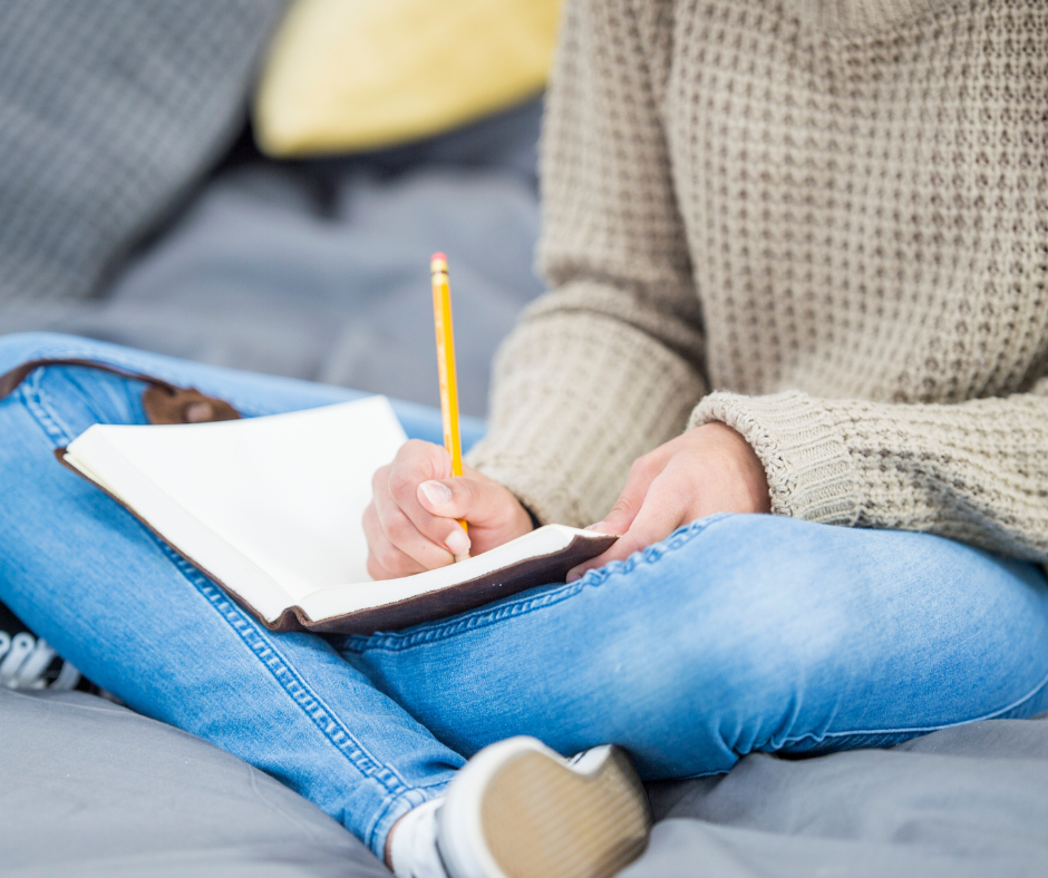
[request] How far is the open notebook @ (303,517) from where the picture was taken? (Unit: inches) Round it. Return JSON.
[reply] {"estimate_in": 28}
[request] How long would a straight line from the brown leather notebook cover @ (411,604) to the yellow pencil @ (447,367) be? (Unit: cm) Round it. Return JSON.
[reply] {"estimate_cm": 15}
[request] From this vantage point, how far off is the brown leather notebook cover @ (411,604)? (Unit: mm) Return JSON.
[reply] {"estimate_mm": 596}
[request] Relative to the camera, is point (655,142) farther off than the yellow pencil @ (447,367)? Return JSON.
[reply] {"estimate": true}
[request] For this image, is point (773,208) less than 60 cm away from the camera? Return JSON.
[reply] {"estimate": false}
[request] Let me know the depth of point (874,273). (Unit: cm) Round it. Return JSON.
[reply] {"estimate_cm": 78}
